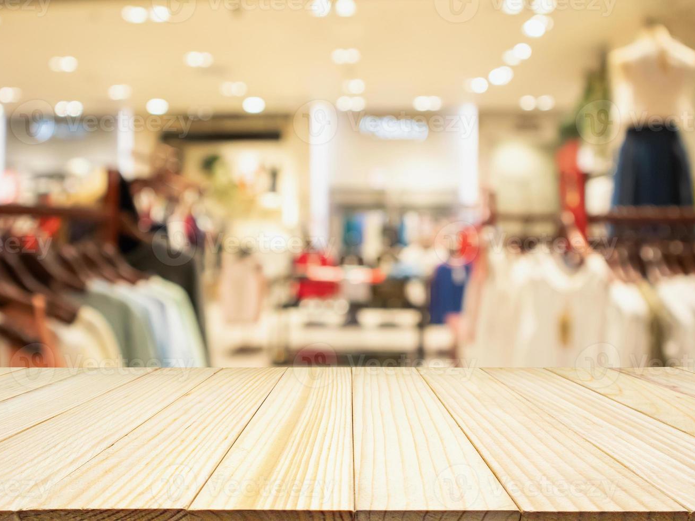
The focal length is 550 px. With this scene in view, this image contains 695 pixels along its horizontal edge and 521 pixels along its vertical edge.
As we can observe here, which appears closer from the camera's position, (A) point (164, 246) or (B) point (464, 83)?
(A) point (164, 246)

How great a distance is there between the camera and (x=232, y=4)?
15.7 feet

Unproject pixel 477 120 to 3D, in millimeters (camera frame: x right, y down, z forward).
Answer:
(2037, -2190, 8569)

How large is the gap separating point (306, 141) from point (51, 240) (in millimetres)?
7237

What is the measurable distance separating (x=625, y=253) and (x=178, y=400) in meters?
1.80

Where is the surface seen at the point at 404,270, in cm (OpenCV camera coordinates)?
(53, 9, 506)

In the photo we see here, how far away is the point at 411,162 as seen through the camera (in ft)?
28.7

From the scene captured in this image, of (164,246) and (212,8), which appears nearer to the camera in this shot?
(164,246)

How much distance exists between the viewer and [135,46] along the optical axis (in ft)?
19.7

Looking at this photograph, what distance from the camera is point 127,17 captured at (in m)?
5.14

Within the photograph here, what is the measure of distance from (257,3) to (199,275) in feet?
11.5

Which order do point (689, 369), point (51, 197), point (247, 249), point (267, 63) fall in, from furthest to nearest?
point (267, 63)
point (51, 197)
point (247, 249)
point (689, 369)

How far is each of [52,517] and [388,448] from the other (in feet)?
0.83

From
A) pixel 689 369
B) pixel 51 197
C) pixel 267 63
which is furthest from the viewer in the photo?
pixel 267 63

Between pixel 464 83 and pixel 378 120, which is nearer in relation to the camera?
pixel 464 83

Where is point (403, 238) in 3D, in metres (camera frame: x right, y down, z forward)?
(0.85, -0.34, 8.35)

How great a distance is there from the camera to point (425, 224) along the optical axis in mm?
8350

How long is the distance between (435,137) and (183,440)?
28.8 feet

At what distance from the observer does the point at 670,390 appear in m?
0.69

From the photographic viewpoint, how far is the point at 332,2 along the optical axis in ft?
15.7

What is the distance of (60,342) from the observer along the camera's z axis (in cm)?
128

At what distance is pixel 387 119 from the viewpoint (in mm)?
8659

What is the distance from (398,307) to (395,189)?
4303 millimetres
